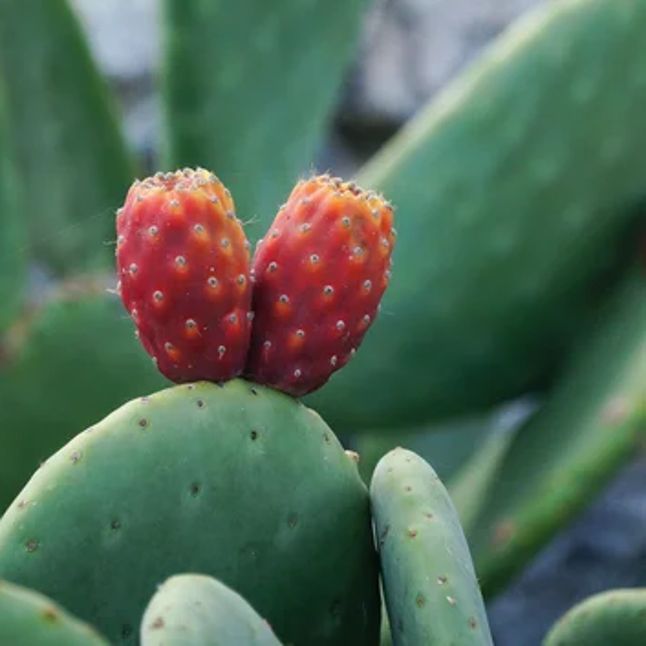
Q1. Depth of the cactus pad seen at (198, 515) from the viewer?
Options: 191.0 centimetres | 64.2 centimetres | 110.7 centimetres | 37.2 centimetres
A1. 64.2 centimetres

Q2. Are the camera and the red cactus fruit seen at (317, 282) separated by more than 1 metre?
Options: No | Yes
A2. No

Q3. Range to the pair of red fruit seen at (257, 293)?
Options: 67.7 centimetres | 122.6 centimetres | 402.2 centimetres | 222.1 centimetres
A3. 67.7 centimetres

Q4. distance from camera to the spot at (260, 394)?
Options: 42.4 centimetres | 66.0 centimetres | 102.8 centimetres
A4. 66.0 centimetres

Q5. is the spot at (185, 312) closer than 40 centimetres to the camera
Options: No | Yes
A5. No

